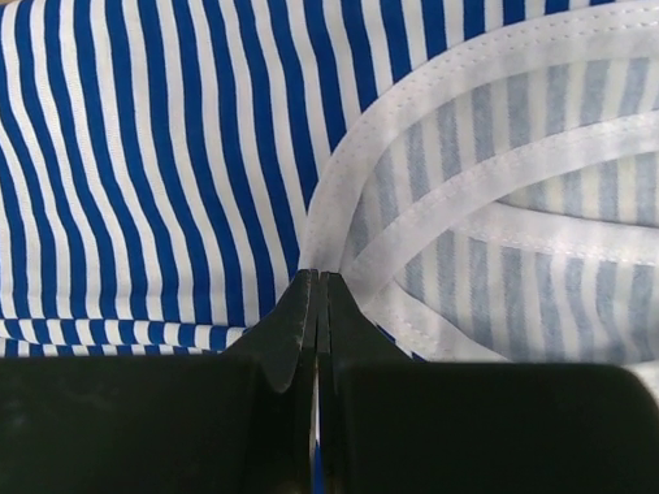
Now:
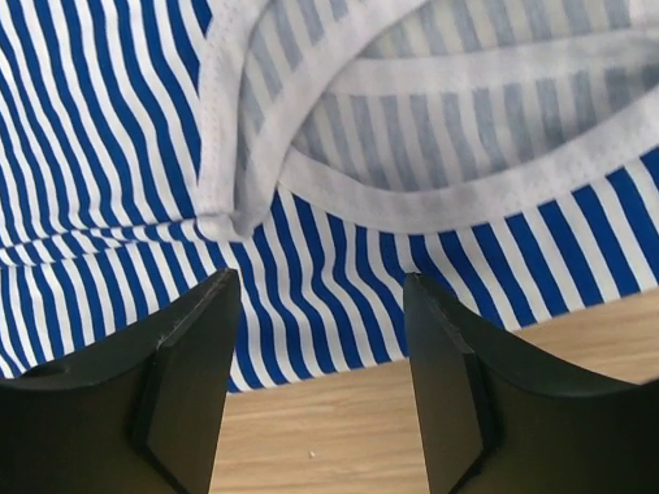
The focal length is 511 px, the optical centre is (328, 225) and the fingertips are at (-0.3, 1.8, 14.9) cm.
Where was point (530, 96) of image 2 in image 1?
out of view
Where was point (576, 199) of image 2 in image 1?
out of view
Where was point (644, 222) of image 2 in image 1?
out of view
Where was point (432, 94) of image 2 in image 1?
[558, 255]
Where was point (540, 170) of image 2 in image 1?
out of view
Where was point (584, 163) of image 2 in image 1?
out of view
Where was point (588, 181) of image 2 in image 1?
out of view
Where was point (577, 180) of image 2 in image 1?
out of view
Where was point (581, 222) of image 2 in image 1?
out of view
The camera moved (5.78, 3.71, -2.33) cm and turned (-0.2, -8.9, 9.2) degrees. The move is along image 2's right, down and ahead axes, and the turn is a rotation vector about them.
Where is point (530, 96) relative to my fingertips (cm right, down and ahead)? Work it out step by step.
Match in image 1: out of view, so can't triangulate
Estimated depth ≈ 15.1 cm
Right of the camera = (x - centre x) * depth / focal length = (530 - 328) * 15.1 / 511 = 6.0 cm
Down from the camera = (y - centre y) * depth / focal length = (96 - 225) * 15.1 / 511 = -3.8 cm
Offset = (right, down, depth) - fingertips = (6.0, -3.8, 15.1) - (-0.3, 1.8, 14.9) = (6.3, -5.6, 0.2) cm
Between the fingers? no
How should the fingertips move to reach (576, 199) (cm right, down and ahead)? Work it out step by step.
Match in image 1: out of view, so can't triangulate
Estimated depth ≈ 14.7 cm
Right of the camera = (x - centre x) * depth / focal length = (576 - 328) * 14.7 / 511 = 7.1 cm
Down from the camera = (y - centre y) * depth / focal length = (199 - 225) * 14.7 / 511 = -0.7 cm
Offset = (right, down, depth) - fingertips = (7.1, -0.7, 14.7) - (-0.3, 1.8, 14.9) = (7.4, -2.5, -0.2) cm
Between the fingers? no
